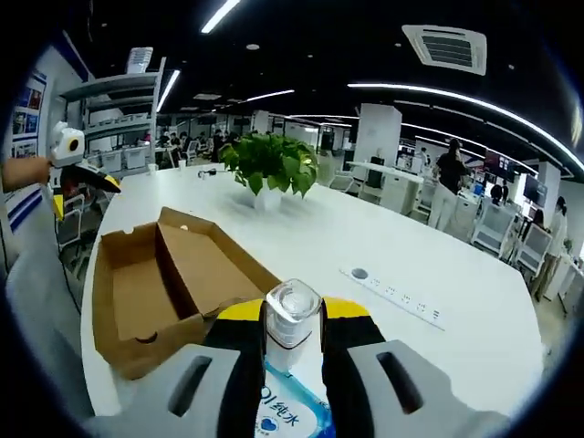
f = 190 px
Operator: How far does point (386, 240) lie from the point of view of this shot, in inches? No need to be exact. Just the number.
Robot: 23
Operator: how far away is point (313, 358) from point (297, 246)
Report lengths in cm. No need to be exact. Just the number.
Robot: 31
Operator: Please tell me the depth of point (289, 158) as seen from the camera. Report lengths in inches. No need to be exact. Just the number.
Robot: 23
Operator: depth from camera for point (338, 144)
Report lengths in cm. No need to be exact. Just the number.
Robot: 569
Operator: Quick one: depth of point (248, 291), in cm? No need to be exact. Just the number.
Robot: 30
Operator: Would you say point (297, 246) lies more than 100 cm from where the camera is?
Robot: nope
